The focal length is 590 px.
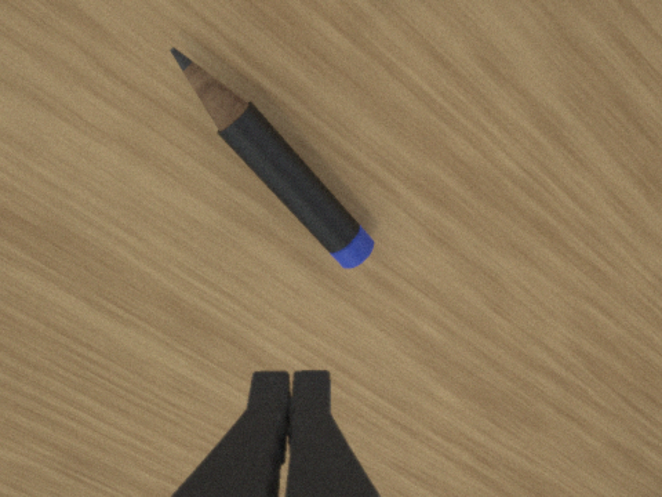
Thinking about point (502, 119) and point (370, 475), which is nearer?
point (502, 119)

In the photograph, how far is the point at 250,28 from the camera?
0.683 ft

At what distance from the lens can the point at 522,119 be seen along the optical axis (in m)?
0.226

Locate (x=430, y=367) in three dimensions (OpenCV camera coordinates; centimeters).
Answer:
(4.8, 5.8, 28.7)

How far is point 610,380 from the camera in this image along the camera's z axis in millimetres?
294

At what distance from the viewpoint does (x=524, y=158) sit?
23.4cm

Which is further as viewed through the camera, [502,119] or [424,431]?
[424,431]

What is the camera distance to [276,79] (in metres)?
0.217

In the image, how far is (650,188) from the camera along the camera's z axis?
0.242 metres

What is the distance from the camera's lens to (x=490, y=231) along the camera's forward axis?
0.250 meters

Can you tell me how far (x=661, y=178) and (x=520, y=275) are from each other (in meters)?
0.068

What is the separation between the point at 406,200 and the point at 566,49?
0.265 ft

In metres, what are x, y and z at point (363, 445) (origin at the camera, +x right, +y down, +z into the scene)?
(0.017, 0.103, 0.313)

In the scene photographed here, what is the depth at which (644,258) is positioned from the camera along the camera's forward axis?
0.259 m

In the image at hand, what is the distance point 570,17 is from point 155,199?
0.557ft

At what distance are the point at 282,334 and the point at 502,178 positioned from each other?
0.120m
